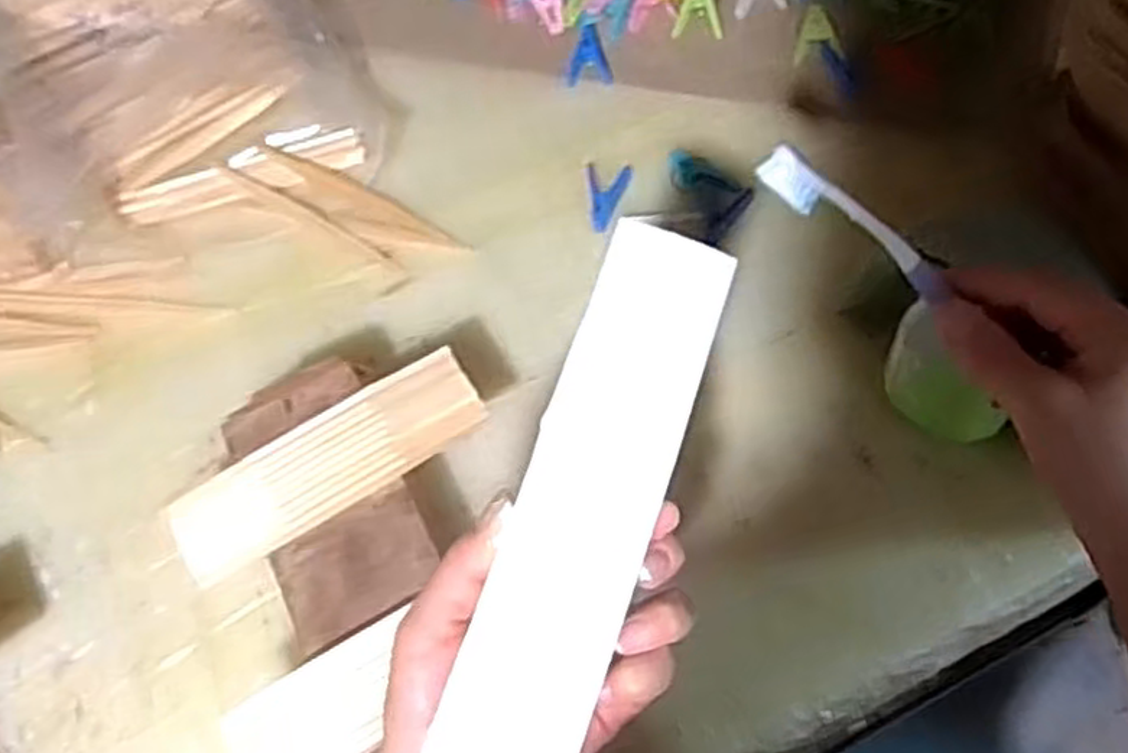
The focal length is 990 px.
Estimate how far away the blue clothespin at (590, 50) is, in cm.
75.5
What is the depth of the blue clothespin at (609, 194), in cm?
69.6
